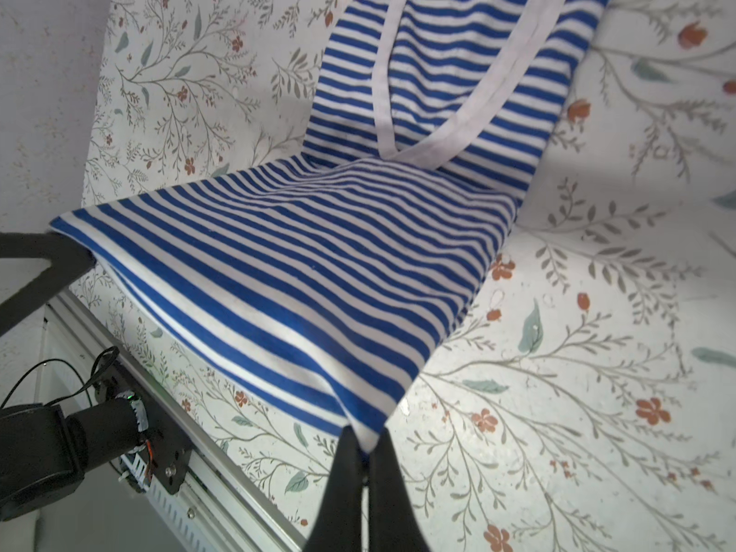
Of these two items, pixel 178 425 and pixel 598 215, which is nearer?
pixel 598 215

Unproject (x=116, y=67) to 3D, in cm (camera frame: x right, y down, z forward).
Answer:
(-32.8, -25.5, 39.4)

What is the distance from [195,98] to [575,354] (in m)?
0.405

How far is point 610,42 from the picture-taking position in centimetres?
16.7

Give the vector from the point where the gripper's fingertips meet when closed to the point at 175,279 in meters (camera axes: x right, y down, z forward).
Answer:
(-0.074, -0.047, 0.025)

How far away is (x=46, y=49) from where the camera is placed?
1.358ft

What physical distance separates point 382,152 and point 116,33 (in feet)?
1.418

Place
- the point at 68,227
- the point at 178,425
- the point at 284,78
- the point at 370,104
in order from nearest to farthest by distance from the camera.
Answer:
1. the point at 68,227
2. the point at 370,104
3. the point at 284,78
4. the point at 178,425

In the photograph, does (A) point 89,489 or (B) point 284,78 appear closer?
(B) point 284,78

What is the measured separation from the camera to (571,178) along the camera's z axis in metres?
0.179

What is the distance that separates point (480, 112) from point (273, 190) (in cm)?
13.5

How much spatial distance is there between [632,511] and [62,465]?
0.450m

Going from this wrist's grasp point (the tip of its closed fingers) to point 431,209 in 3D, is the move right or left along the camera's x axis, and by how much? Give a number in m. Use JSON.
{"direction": "right", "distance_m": 0.038}

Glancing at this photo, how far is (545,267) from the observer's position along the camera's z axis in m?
0.187

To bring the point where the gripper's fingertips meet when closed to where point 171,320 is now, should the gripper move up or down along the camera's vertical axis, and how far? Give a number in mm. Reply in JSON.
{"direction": "up", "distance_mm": 32}

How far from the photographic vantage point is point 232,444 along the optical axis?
32.5 cm

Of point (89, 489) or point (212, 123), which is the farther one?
point (89, 489)

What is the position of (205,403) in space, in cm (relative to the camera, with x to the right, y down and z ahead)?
(-17.9, 13.1, 34.1)

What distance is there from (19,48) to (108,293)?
31.9cm

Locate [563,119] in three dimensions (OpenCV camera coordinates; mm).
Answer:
(115, -86, 179)

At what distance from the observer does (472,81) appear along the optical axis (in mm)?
193

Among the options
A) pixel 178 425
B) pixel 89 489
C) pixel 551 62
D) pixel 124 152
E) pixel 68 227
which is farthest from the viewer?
pixel 89 489

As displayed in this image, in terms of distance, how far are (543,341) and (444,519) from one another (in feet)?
0.463

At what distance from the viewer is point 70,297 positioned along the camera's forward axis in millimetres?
481

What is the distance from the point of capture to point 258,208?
0.524 ft

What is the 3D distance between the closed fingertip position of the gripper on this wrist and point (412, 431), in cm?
15.3

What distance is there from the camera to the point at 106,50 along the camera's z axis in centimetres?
40.2
